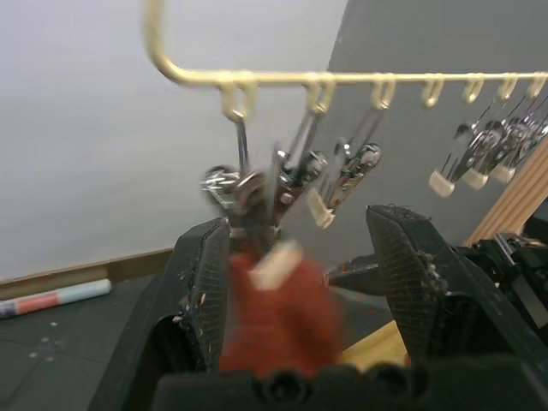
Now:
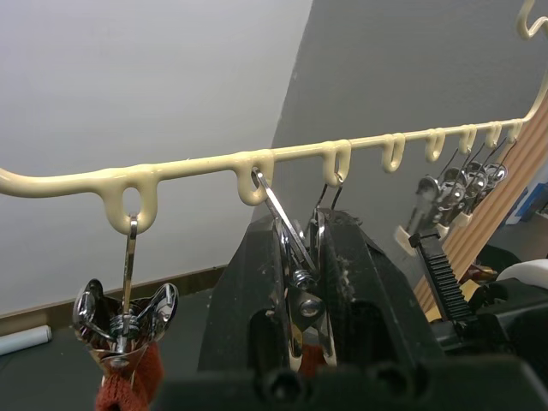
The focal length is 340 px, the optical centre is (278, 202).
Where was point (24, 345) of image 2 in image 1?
[90, 295]
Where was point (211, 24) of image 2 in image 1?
out of view
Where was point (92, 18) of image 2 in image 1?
out of view
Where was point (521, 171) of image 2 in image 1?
out of view
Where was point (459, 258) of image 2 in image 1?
[505, 222]
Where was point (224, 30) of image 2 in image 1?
out of view
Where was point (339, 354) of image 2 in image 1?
on the gripper
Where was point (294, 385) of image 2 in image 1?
on the gripper
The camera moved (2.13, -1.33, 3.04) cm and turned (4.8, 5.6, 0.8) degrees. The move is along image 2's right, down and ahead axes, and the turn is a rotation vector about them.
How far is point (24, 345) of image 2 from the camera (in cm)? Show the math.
Match in image 1: (90, 295)
Lens distortion: too large to triangulate
Estimated depth ≈ 82.4 cm
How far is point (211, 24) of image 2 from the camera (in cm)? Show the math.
Match in image 1: out of view, so can't triangulate
Estimated depth ≈ 74.2 cm
